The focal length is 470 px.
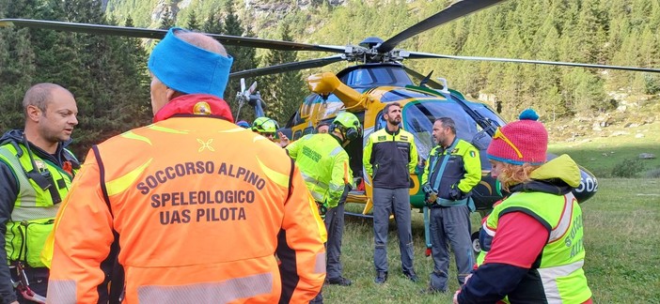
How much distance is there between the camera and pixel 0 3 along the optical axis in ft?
90.1

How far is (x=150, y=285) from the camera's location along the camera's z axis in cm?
128

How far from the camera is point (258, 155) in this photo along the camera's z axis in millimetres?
1459

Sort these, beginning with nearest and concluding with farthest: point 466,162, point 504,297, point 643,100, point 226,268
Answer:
point 226,268, point 504,297, point 466,162, point 643,100

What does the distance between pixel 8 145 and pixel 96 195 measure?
1573mm

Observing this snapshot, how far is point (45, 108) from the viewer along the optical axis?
2.62 m

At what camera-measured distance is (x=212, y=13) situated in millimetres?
39000

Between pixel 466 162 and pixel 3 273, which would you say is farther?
pixel 466 162

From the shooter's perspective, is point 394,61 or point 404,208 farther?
point 394,61

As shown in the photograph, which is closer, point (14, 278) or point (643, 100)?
point (14, 278)

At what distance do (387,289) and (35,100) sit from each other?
4013 millimetres

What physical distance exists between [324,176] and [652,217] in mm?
8818

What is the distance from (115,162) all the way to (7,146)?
1575 mm

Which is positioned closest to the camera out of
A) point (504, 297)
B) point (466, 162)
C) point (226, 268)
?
point (226, 268)

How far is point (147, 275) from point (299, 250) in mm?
460

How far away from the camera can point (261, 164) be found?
57.2 inches

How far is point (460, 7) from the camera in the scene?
17.6ft

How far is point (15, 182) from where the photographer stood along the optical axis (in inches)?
92.7

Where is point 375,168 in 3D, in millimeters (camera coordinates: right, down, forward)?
(582, 210, 6023)

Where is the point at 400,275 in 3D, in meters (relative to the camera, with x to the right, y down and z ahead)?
(0.89, 1.55, 5.90)

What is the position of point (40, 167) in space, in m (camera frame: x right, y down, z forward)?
(-1.54, 0.08, 2.51)

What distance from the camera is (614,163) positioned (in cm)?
3650

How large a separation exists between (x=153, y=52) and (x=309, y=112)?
25.6ft
